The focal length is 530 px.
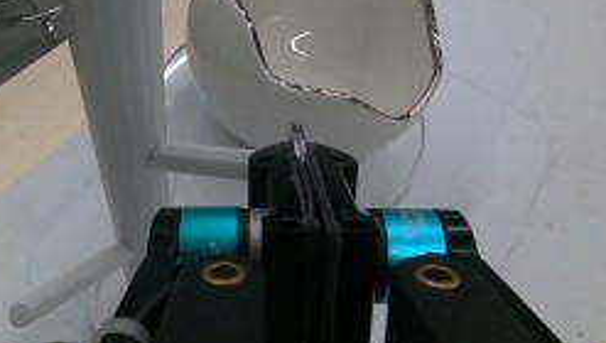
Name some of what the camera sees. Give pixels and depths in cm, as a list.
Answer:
- white egg-shaped bowl [332,42]: 32.3 cm
- upright post [99,30]: 10.1 cm

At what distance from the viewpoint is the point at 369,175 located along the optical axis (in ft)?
1.01

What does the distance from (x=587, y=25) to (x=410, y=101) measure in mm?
263

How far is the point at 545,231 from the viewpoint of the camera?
32.4 centimetres

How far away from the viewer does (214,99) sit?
0.26m

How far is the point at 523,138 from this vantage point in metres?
0.37

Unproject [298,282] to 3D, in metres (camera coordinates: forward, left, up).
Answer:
(0.082, 0.001, -0.017)

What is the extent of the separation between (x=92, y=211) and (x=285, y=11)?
0.15 meters

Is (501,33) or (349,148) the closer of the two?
(349,148)

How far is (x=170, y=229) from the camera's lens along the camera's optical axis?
0.09m

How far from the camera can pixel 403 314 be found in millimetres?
72

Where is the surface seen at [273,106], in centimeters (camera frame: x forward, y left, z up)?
(23.6, 1.4, 2.9)

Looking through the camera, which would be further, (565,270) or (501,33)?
(501,33)

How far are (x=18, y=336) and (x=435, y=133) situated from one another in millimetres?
266

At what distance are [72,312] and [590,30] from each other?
17.25 inches

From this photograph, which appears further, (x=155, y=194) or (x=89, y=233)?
(x=89, y=233)

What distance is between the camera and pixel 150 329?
70 mm

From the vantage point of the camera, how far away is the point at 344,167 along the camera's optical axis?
0.11 metres
